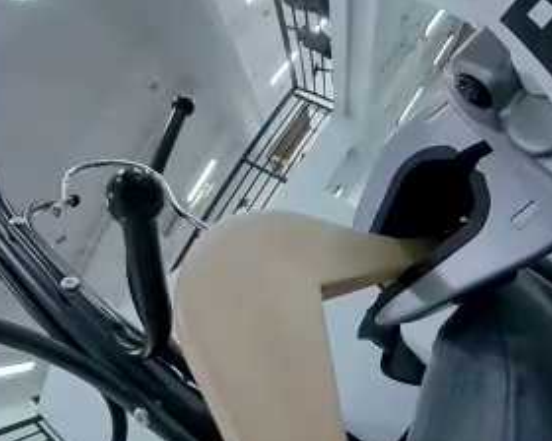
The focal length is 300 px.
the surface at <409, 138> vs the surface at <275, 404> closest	The surface at <275, 404>
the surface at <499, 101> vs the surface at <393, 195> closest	The surface at <499, 101>
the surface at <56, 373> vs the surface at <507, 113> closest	The surface at <507, 113>
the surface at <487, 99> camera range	4.2 inches
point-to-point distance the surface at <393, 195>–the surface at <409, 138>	1.2 inches
